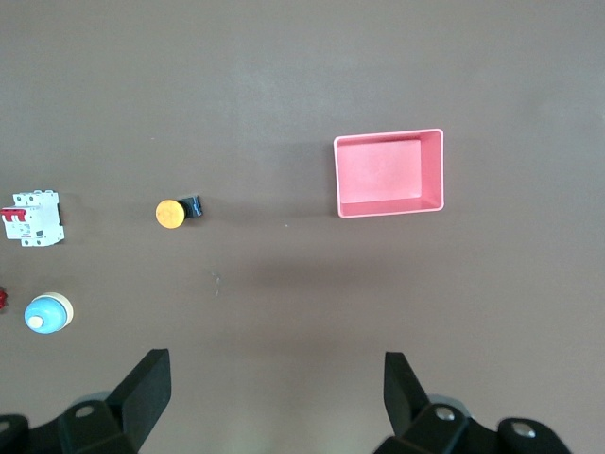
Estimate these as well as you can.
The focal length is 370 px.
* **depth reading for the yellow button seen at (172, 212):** 48.9cm
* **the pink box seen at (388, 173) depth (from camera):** 55.5cm
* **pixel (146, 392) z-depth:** 12.7cm
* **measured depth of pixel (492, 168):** 55.6cm
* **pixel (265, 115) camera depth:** 53.8cm
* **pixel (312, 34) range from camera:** 51.5cm
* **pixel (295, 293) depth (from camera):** 59.7cm
